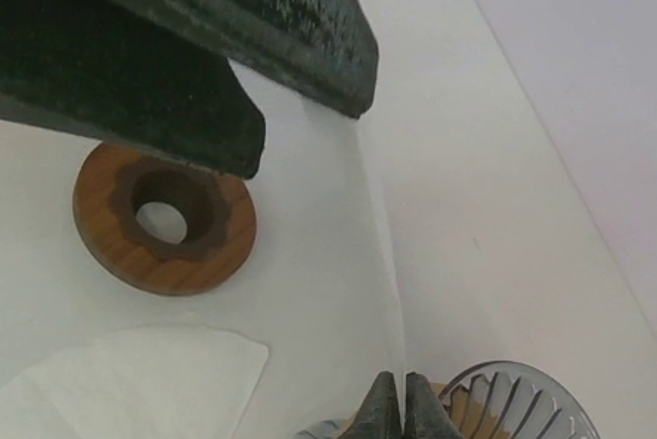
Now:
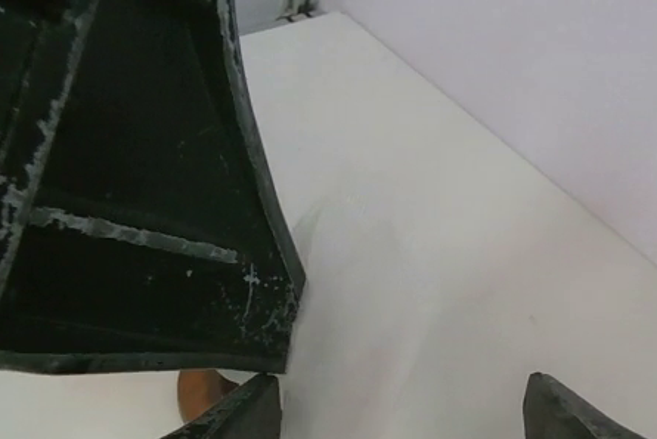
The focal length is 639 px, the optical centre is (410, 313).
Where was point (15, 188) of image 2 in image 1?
moved
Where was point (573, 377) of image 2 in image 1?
[496, 313]
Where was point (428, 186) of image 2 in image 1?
[415, 63]
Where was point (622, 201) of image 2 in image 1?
[595, 157]
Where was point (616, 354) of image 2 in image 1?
[540, 304]
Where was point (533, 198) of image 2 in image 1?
[512, 120]
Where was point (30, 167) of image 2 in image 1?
moved
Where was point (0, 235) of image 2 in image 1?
moved
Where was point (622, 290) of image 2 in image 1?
[564, 244]
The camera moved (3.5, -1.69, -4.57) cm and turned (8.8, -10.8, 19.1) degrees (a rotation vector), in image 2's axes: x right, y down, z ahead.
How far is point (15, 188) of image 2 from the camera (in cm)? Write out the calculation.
Same point in image 1: it moved, so can't triangulate
Estimated depth ≈ 8.5 cm
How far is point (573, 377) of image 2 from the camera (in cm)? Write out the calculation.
Same point in image 1: (496, 313)
Lens distortion: small
With the camera's turn undone = (496, 313) rotated by (-8.8, 10.8, -19.1) degrees = (634, 362)
Shift in x = 634 - 573 = 61 px
Pixels from centre = 634 - 410 = 224 px
Depth = (focal length · move right - pixels from centre · move ahead) / shift = (639 · 3.5 - 224 · (-4.57)) / 61 = (2236.5 - (-1023.68)) / 61 = 3260.18 / 61 = 53.4 cm
